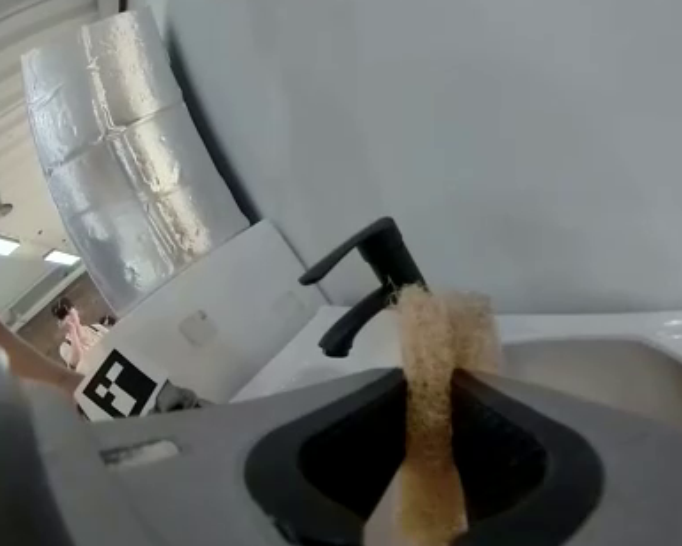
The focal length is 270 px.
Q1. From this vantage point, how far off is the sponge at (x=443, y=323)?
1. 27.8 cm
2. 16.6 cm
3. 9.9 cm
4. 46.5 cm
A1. 3

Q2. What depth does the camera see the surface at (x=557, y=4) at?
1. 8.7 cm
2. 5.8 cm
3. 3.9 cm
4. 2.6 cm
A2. 1

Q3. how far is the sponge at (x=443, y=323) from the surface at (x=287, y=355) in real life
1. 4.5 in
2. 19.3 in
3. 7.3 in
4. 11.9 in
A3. 2

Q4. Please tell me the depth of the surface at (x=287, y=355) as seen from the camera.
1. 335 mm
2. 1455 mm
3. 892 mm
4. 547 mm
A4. 4

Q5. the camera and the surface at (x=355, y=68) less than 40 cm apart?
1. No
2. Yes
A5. 2

